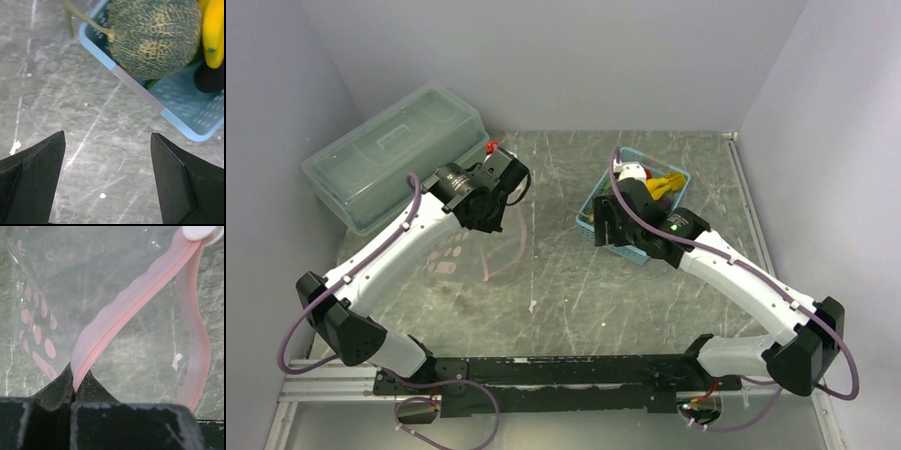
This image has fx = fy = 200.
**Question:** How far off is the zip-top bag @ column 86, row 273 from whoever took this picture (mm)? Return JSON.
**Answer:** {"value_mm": 343}

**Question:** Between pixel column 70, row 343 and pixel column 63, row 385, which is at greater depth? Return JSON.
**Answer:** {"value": "pixel column 70, row 343"}

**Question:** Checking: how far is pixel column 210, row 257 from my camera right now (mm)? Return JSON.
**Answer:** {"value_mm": 315}

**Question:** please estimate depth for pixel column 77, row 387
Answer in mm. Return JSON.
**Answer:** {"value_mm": 92}

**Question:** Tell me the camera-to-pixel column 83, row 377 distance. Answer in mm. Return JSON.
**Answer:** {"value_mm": 102}

